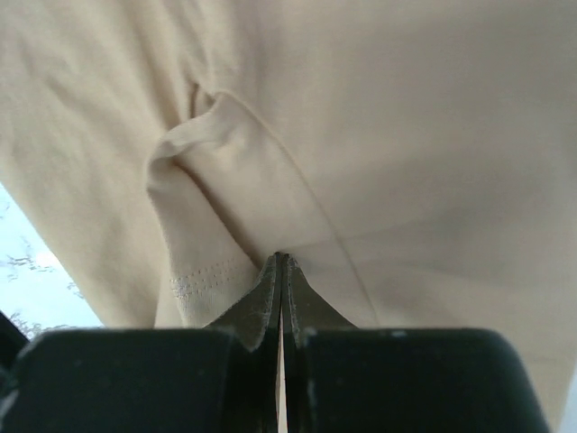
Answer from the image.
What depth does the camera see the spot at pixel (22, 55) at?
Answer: It's 12.2 cm away.
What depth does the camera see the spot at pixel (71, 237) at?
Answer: It's 15.5 cm away.
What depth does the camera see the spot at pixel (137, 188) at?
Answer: It's 14.7 cm away.
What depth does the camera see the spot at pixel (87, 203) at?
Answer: It's 14.9 cm away.
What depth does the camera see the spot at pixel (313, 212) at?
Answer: It's 13.9 cm away.
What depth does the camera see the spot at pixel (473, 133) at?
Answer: It's 11.7 cm away.
